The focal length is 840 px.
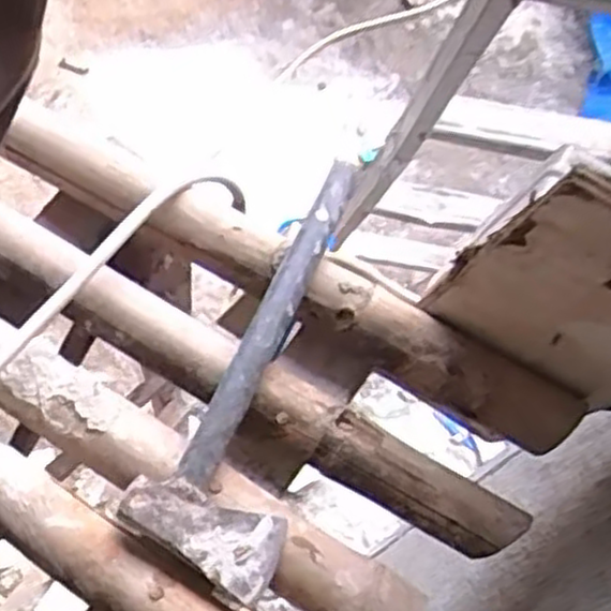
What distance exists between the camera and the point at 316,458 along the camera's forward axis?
51.8 centimetres

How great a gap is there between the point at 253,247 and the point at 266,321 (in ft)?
0.226

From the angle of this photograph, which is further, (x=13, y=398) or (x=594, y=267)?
(x=13, y=398)

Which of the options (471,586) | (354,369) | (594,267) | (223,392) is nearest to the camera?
(594,267)

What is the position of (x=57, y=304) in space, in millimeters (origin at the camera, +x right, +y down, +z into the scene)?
(-153, -1, 506)

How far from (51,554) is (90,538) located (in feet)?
0.081

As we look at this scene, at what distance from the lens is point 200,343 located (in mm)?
526

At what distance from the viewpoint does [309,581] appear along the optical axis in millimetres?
472

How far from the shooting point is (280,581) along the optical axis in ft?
1.567

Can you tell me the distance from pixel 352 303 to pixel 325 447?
0.321 feet

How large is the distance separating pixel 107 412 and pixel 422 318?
8.31 inches

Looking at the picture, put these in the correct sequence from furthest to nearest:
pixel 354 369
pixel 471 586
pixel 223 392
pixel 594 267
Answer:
pixel 471 586 > pixel 354 369 > pixel 223 392 > pixel 594 267

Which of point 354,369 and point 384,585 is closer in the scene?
point 384,585

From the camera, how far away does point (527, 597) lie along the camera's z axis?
0.613 meters

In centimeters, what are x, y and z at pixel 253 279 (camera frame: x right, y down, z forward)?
(-3.5, -1.7, 56.4)

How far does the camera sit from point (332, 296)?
0.554 m

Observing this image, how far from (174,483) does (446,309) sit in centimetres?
21.1

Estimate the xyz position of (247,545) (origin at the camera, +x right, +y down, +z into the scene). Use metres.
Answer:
(-0.033, 0.135, 0.463)

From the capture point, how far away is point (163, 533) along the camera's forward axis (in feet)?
1.479

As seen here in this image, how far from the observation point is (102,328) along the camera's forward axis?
1.750ft

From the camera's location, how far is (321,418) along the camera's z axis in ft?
1.692

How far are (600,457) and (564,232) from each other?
30.4cm

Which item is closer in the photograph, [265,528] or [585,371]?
[265,528]
